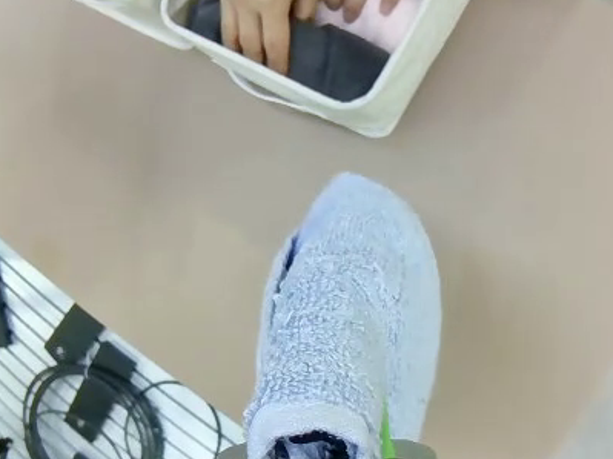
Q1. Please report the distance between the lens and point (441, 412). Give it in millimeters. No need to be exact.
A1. 527 mm.

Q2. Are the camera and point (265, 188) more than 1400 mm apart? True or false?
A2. false

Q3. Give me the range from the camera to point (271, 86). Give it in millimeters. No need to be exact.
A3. I'd estimate 467 mm.

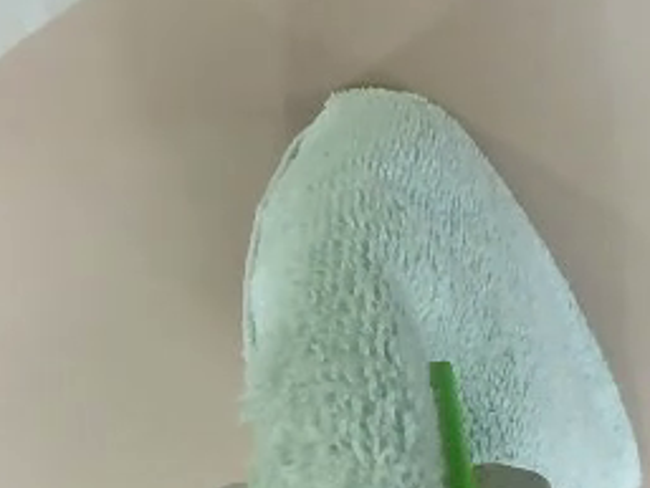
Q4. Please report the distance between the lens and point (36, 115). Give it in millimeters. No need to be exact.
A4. 308 mm.

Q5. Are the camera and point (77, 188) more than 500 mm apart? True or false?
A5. false

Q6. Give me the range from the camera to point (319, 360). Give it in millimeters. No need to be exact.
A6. I'd estimate 129 mm.

